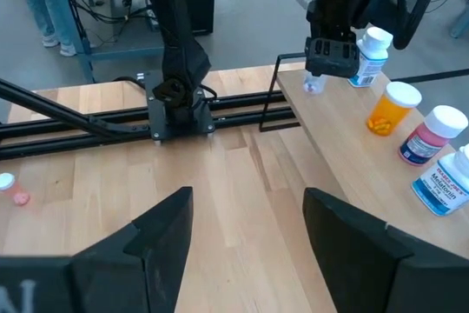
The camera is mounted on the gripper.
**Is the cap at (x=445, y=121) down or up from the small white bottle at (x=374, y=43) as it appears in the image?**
down

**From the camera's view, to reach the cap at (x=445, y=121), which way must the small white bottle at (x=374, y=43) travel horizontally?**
right

